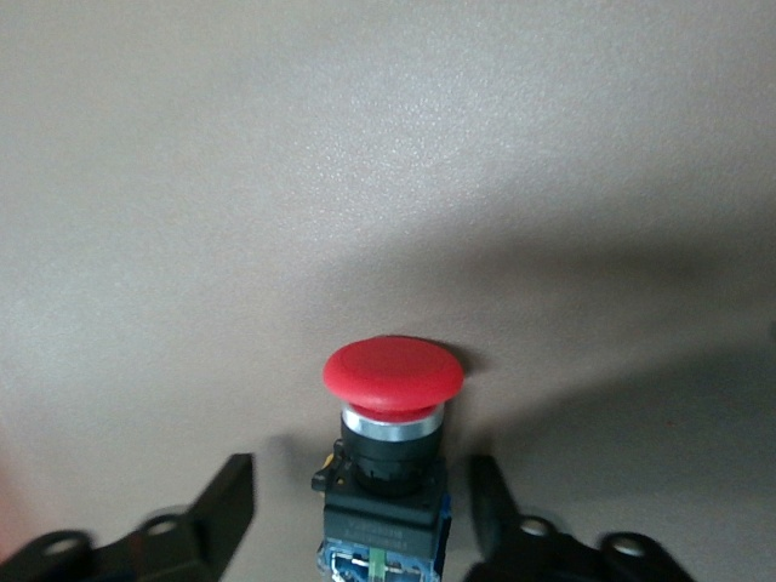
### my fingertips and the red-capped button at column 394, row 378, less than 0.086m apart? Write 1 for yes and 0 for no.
1

